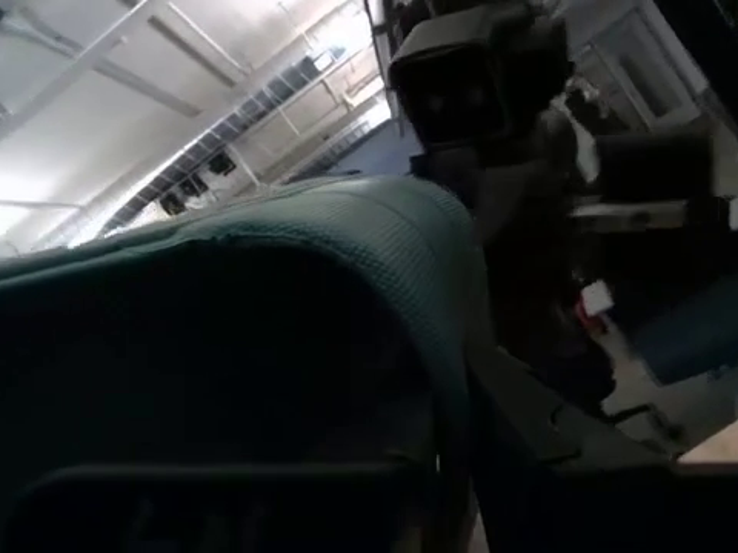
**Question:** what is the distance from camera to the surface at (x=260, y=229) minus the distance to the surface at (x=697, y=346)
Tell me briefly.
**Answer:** My estimate is -57.3 in.

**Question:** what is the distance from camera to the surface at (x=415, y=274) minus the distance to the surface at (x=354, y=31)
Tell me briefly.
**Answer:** My estimate is -173.0 in.

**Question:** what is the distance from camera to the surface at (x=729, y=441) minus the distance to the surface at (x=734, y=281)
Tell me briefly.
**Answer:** My estimate is -40.8 in.

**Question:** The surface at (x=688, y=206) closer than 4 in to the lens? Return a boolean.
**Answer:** False

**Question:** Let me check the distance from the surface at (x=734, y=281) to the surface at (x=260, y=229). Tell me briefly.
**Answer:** My estimate is 81.4 in.

